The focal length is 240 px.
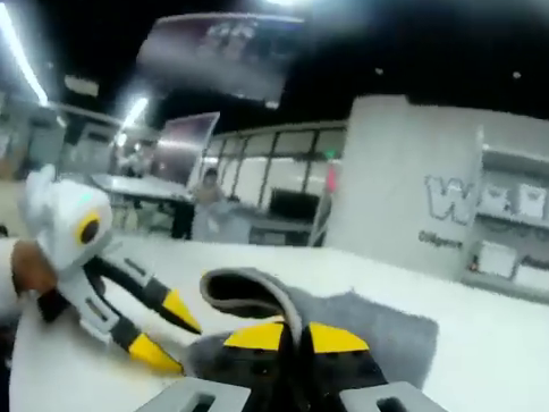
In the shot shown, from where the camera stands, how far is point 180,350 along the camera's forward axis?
8.02 inches

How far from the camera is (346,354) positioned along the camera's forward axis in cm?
7.1

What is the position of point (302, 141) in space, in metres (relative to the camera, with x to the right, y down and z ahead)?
(0.513, -1.217, 4.396)

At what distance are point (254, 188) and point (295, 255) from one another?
4.31 meters

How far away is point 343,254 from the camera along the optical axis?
1.04m

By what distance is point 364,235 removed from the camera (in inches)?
109.88

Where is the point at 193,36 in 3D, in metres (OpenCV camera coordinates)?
(-0.293, -0.589, 0.653)

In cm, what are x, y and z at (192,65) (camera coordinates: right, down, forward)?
(-27.6, -46.1, 66.1)

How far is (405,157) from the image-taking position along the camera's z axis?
2.59 m

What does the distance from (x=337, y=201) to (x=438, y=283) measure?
2.41 metres

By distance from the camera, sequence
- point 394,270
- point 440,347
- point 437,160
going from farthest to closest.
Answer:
point 437,160, point 394,270, point 440,347

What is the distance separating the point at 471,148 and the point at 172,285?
119.81 inches

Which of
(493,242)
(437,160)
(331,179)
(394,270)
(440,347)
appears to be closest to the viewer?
(440,347)

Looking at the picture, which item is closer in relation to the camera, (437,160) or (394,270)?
(394,270)

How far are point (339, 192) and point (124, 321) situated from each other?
3.09 m

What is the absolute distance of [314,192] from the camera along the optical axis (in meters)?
4.05

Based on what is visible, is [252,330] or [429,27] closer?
[252,330]

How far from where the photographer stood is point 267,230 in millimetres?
2528

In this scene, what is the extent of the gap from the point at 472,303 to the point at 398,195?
2.33 metres

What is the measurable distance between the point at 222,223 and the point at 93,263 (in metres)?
2.41

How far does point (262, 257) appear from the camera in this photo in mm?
702

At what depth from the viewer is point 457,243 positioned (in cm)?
202.7

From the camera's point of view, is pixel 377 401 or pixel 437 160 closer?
pixel 377 401
